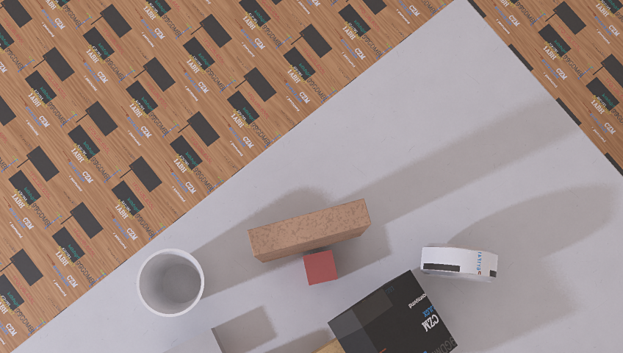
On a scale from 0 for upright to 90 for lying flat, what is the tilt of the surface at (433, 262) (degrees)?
39°.

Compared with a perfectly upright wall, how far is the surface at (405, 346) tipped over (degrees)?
52°.

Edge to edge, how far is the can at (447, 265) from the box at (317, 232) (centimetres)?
7.0 cm.

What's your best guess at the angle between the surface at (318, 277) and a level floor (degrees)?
0°.

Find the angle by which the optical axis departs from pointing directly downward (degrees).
9°.

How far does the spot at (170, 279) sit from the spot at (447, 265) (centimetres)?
32.4 cm.

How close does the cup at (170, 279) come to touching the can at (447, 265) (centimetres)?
24.4 cm.

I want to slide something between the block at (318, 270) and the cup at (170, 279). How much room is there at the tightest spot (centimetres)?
11.5 cm.

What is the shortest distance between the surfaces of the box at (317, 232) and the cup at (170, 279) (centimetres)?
6.2 cm.

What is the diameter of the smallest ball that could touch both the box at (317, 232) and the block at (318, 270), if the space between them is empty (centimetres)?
0.6 cm.

